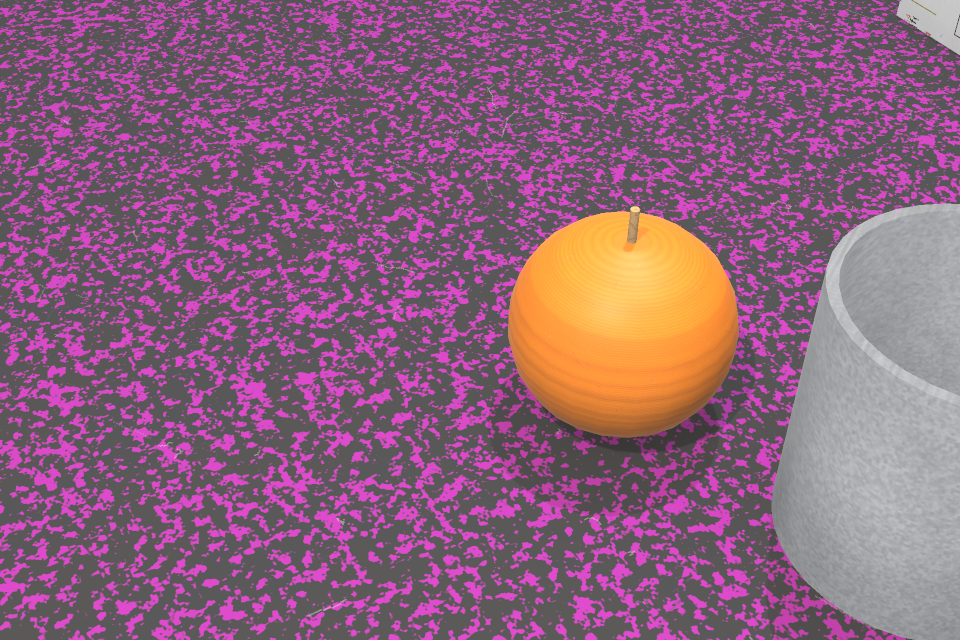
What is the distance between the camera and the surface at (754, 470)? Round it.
The depth is 0.36 meters.
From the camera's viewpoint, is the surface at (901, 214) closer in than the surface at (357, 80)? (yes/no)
yes
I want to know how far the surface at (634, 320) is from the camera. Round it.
0.33 meters from the camera.
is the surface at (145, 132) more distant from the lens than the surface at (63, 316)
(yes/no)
yes
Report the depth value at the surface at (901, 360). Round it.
About 0.35 meters from the camera.
